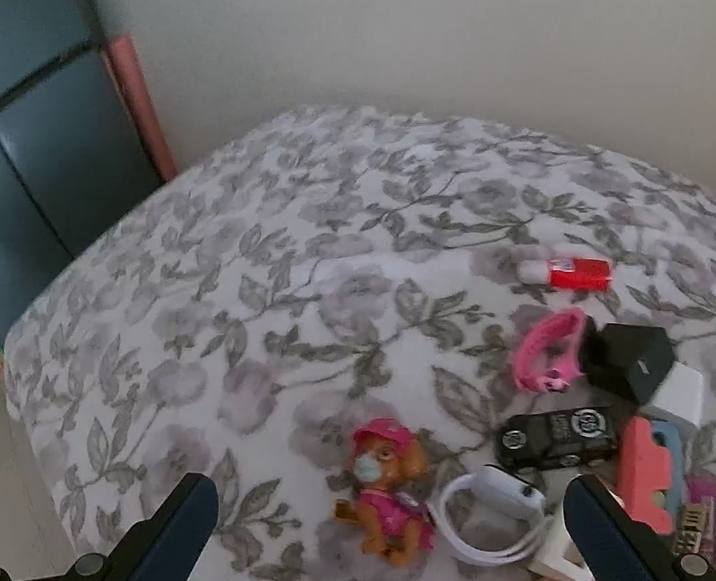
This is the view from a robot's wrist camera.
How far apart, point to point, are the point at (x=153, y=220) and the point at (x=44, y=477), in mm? Best guess: 388 millimeters.
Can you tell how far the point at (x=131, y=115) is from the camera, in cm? 122.1 centimeters.
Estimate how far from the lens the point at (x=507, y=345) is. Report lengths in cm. 26.6 centimeters, roughly.
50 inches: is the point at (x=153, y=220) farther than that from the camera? No
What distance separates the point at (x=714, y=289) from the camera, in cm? Approximately 25.5 centimeters.
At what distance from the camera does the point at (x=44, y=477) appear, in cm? 26.7 centimeters or so.
